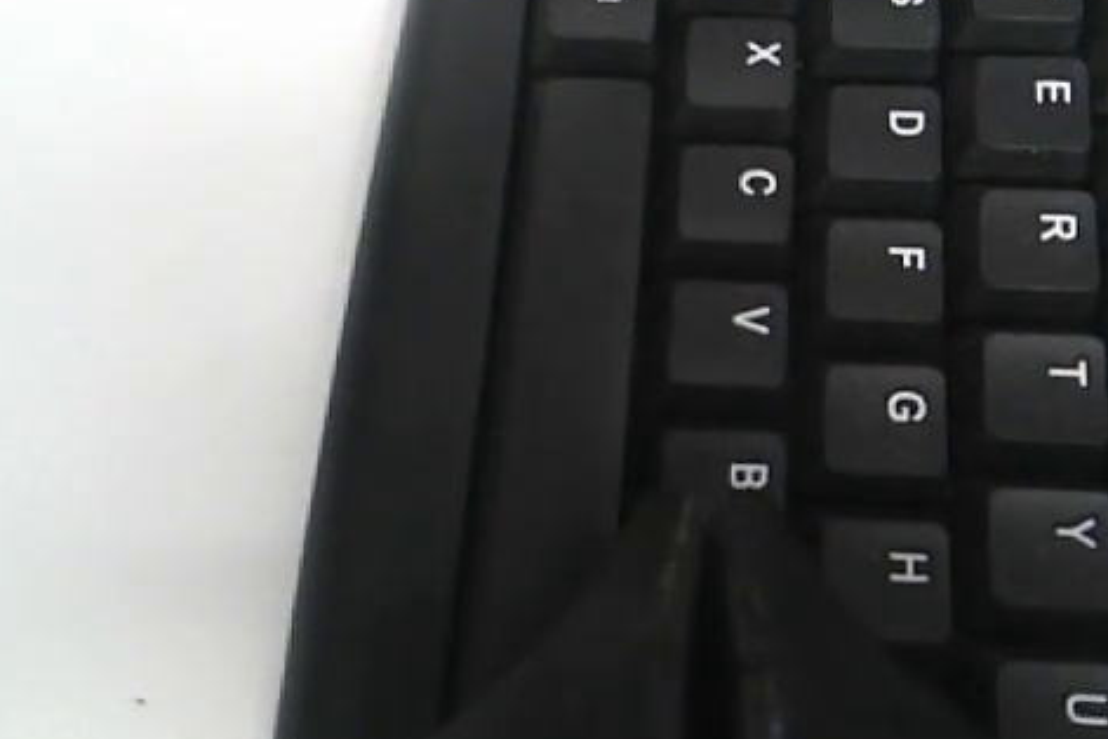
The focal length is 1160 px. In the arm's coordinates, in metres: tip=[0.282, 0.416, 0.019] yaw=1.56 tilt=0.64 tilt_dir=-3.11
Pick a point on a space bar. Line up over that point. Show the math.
Space bar: at (561, 361)
Where the gripper would land: (705, 640)
Offset right in the image: about -0.018 m
Offset up in the image: about 0.033 m
Image right, in the arm's axes = (cos(yaw), sin(yaw)) = (cos(1.56), sin(1.56)) = (0.011, 1.000)
Image up, in the arm's axes = (-sin(yaw), cos(yaw)) = (-1.000, 0.011)
Move = offset right * image right + offset up * image up = -0.018 * (0.011, 1.000) + 0.033 * (-1.000, 0.011) = (-0.033, -0.018) m
New position = tip + move = (0.282, 0.416) + (-0.033, -0.018) = (0.249, 0.398) m
Distance to move = sqrt((-0.033)^2 + (-0.018)^2) = 0.038 m
Already lined up (within 0.02 m)? 0.038 >= 0.02, so no
